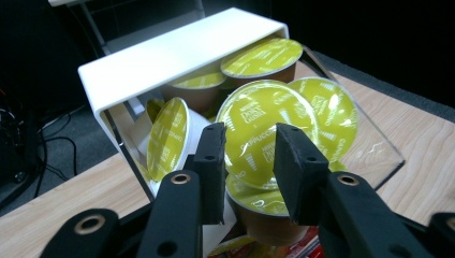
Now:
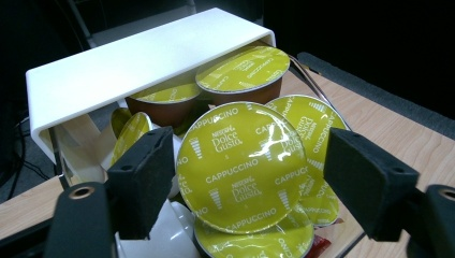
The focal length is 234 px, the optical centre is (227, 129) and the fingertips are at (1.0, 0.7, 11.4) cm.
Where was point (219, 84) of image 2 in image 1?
[242, 70]
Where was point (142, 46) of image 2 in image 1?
[170, 44]
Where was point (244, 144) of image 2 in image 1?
[268, 114]
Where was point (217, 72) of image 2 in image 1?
[239, 61]
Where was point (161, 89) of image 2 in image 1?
[192, 78]
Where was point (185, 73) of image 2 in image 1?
[211, 64]
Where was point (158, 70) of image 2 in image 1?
[189, 61]
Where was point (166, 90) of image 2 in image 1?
[196, 78]
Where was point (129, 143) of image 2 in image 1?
[166, 125]
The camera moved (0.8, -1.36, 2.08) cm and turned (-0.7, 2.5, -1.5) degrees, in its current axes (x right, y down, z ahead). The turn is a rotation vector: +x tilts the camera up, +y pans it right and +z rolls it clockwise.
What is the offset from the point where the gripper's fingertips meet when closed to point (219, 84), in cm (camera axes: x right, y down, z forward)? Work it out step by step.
Same point in image 1: (242, 70)
Lens distortion: small
With the camera's turn undone = (242, 70) rotated by (0.7, -2.5, 1.5) degrees = (233, 67)
Disparity in y = 67 - 84 = -17 px
Pixels from centre = 67 - 129 = -62 px
Depth = (focal length * move down - pixels from centre * move ahead) / disparity = (234 * (-1.36) - (-62) * 2.08) / (-17) = (-318.24 - (-128.96)) / (-17) = -189.28 / (-17) = 11.1 cm
Right of the camera = (x - centre x) * depth / focal length = (219 - 227) * 11.1 / 234 = -0.4 cm
Down from the camera = (y - centre y) * depth / focal length = (84 - 129) * 11.1 / 234 = -2.1 cm
Offset = (right, down, depth) - fingertips = (-0.4, -2.1, 11.1) - (1.0, 0.7, 11.4) = (-1.4, -2.8, -0.3) cm
Between the fingers? no
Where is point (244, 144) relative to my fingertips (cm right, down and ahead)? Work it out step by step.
Same point in image 1: (268, 114)
Lens distortion: small
With the camera's turn undone = (268, 114) rotated by (0.7, -2.5, 1.5) degrees = (258, 112)
Disparity in y = 112 - 144 = -32 px
Pixels from centre = 112 - 129 = -17 px
Depth = (focal length * move down - pixels from centre * move ahead) / disparity = (234 * (-1.36) - (-17) * 2.08) / (-32) = (-318.24 - (-35.36)) / (-32) = -282.88 / (-32) = 8.8 cm
Right of the camera = (x - centre x) * depth / focal length = (244 - 227) * 8.8 / 234 = 0.6 cm
Down from the camera = (y - centre y) * depth / focal length = (144 - 129) * 8.8 / 234 = 0.6 cm
Offset = (right, down, depth) - fingertips = (0.6, 0.6, 8.8) - (1.0, 0.7, 11.4) = (-0.4, -0.1, -2.6) cm
Between the fingers? yes
